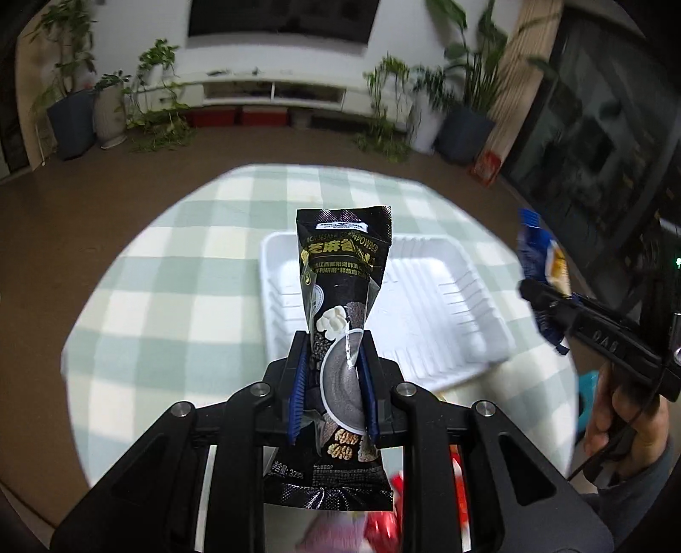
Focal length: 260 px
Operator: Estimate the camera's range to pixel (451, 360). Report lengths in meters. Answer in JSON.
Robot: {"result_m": 0.258}
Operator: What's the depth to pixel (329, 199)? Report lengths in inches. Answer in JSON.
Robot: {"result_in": 15.3}
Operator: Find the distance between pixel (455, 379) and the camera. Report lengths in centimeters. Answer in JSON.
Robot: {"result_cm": 22.2}
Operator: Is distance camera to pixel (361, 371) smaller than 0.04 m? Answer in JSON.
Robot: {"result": false}
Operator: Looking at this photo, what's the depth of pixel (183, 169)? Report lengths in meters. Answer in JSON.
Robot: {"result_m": 1.209}
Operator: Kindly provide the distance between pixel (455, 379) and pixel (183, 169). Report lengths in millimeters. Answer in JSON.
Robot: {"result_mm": 1523}
